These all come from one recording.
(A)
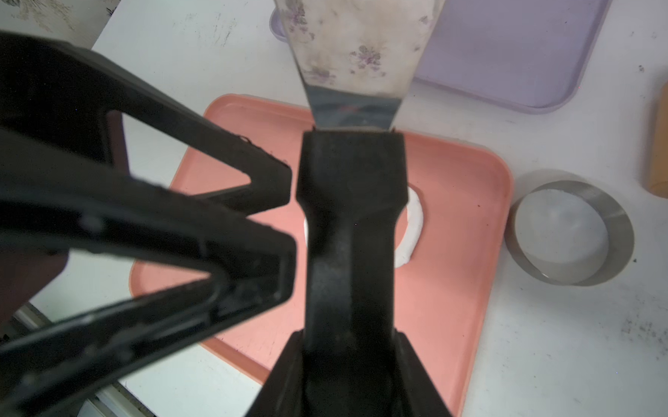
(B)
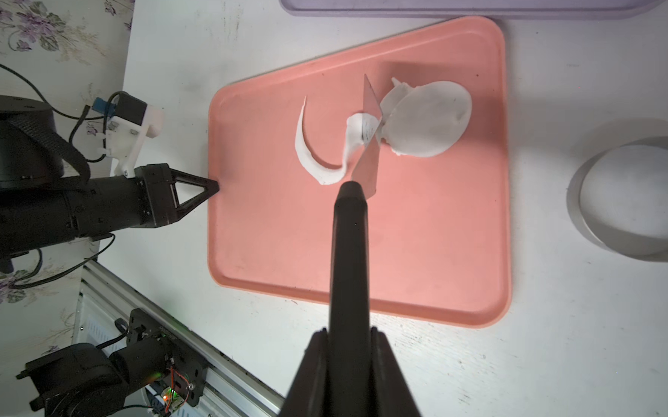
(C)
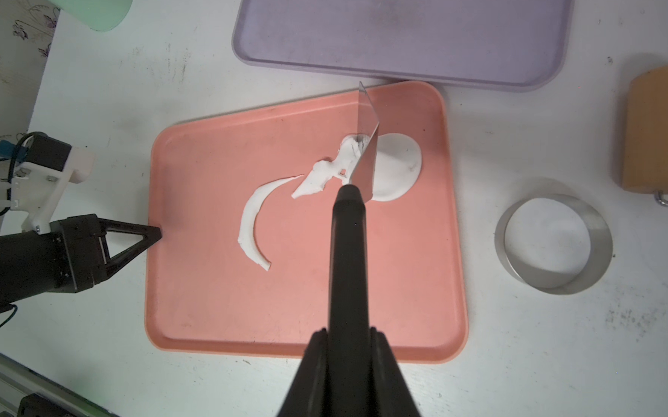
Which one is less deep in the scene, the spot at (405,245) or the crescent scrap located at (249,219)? The spot at (405,245).
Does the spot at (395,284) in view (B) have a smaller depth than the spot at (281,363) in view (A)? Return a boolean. False
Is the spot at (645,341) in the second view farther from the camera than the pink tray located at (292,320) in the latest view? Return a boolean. False
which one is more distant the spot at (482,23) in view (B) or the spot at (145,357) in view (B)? The spot at (145,357) in view (B).
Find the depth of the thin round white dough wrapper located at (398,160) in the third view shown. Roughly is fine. 276 millimeters.
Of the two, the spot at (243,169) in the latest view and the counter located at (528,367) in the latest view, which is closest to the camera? The counter located at (528,367) in the latest view.
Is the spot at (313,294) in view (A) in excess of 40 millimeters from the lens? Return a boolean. True
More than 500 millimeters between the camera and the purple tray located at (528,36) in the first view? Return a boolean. False
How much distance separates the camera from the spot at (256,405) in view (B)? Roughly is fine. 357 millimeters.
